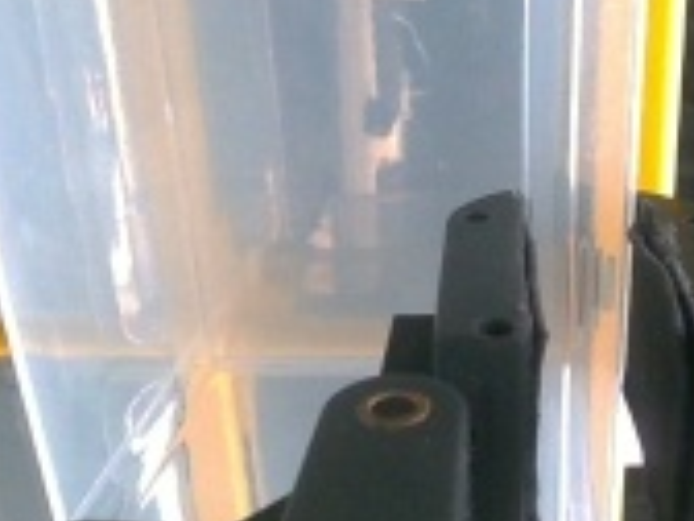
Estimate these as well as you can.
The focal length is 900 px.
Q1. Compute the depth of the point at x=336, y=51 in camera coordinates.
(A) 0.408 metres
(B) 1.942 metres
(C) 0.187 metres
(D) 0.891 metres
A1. C

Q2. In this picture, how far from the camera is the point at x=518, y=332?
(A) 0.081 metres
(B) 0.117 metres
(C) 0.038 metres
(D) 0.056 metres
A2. A

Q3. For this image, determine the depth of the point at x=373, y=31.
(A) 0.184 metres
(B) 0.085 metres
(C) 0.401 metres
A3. A

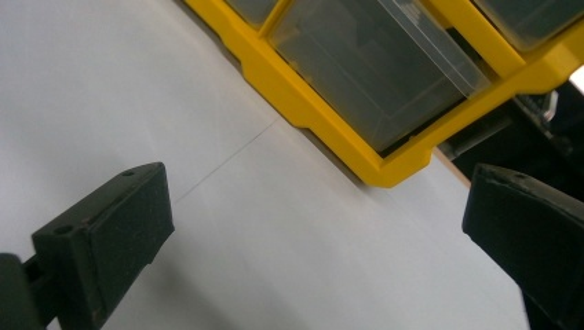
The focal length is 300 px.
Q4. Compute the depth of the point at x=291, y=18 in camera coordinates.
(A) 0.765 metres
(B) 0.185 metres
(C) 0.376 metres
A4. B

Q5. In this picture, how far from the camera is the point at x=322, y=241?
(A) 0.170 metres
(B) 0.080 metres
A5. A

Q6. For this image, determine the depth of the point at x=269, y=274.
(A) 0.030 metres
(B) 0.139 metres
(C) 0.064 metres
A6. B

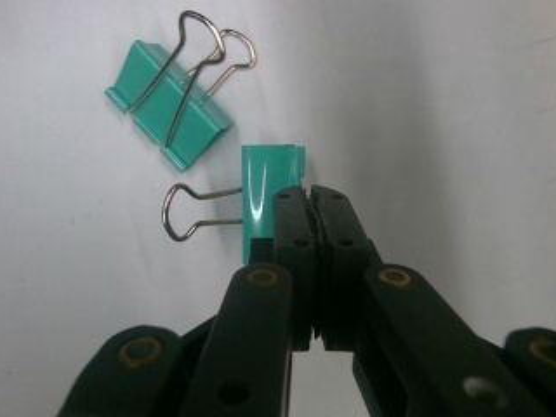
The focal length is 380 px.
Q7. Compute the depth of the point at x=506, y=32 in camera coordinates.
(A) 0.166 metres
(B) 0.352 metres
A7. A

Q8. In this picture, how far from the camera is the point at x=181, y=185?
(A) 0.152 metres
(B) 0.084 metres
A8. A

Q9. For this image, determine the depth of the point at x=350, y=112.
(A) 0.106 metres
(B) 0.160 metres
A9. B

